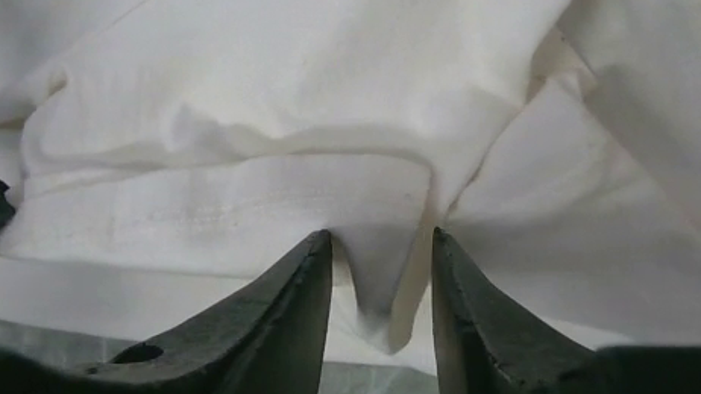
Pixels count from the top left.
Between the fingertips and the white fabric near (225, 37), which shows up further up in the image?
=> the white fabric near (225, 37)
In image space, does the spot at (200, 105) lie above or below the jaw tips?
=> above
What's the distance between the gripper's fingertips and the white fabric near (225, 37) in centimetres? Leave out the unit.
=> 8.7
